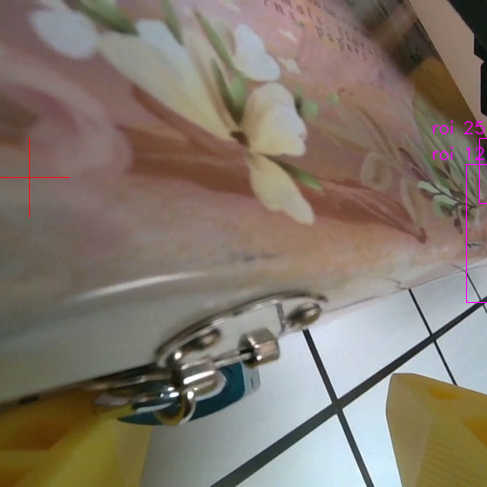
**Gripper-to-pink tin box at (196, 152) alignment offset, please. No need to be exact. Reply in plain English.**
To face the pink tin box at (196, 152) head-on, the hand should translate 1 centimeter to the left and 6 centimeters up.

